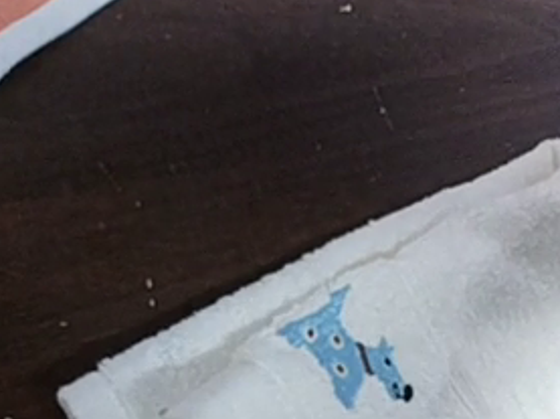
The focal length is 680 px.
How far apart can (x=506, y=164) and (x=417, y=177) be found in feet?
0.153

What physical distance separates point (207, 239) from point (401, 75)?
110 millimetres

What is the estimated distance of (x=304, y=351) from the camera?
7.70 inches

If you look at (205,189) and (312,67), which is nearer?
(205,189)

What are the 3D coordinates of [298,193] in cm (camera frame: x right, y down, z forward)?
(0.6, -0.5, 23.1)

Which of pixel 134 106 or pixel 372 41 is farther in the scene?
pixel 372 41

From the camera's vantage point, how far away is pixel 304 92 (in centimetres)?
24.5

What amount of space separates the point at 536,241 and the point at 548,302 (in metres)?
0.024

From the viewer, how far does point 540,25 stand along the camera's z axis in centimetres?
32.2

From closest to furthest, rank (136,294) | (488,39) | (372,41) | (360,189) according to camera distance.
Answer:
(136,294)
(360,189)
(372,41)
(488,39)

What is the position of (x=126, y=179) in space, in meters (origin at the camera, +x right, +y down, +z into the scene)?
(-0.047, -0.010, 0.207)

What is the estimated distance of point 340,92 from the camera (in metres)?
0.252

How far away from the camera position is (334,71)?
0.831 ft

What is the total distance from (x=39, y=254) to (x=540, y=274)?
179mm

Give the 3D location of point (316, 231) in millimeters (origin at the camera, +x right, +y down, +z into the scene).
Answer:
(12, 7, 230)

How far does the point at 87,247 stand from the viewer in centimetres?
19.5

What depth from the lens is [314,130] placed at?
241mm

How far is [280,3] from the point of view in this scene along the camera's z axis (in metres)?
0.252

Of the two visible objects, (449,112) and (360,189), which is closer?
(360,189)

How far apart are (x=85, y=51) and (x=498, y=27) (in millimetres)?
194

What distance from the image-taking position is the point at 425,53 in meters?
0.278

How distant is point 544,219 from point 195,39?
0.149 metres

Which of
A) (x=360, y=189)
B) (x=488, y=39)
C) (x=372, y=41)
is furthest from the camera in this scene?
(x=488, y=39)
